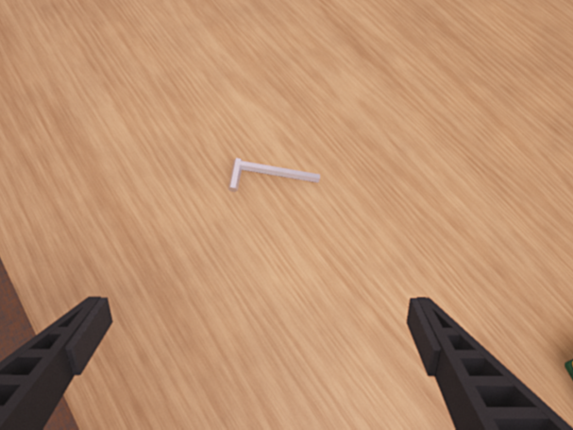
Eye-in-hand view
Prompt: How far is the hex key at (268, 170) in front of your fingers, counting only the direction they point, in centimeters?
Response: 17.9cm.

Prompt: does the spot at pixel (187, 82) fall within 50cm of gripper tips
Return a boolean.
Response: True

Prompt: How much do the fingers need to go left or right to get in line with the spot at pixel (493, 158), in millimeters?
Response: Right by 191mm.

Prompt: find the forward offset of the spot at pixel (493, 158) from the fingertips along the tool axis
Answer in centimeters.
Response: 23.3cm.

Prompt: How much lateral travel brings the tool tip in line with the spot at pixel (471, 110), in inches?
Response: Right by 7.2in.

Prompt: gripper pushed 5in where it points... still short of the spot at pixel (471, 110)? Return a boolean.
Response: True

